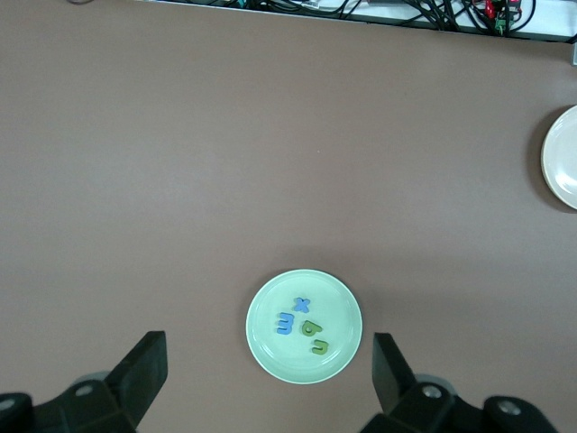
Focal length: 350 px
estimated width of the green plate at column 344, row 311	20.1 cm.
